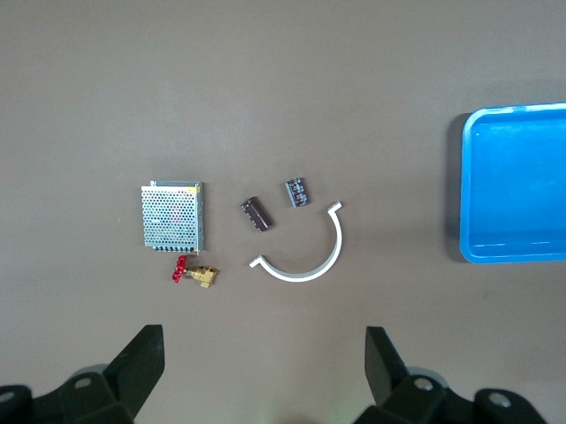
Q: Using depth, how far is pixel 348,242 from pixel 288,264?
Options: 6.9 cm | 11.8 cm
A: 11.8 cm
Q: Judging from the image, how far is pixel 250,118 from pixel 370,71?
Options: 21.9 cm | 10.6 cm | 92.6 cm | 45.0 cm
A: 21.9 cm
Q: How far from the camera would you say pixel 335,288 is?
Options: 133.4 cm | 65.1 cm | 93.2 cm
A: 65.1 cm
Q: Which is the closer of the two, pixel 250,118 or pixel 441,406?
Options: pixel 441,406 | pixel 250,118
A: pixel 441,406
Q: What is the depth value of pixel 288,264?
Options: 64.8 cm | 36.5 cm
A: 64.8 cm
